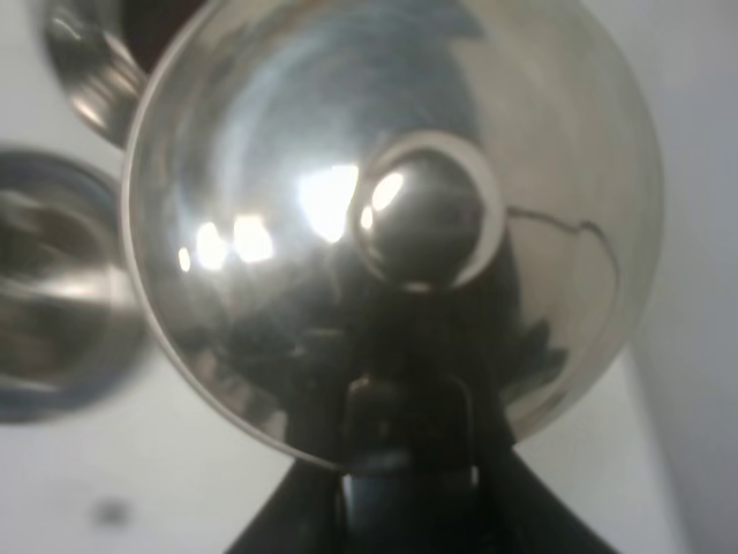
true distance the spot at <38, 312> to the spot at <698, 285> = 30.4 centimeters.
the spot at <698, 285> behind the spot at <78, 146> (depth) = 10.3 centimeters.
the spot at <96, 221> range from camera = 24.6 centimeters.
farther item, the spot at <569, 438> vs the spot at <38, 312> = The spot at <569, 438>.
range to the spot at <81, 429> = 26.2 centimeters.
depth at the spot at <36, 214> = 23.9 centimeters.
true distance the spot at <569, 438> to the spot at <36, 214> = 26.6 centimeters.
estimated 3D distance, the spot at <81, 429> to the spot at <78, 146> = 10.4 centimeters.
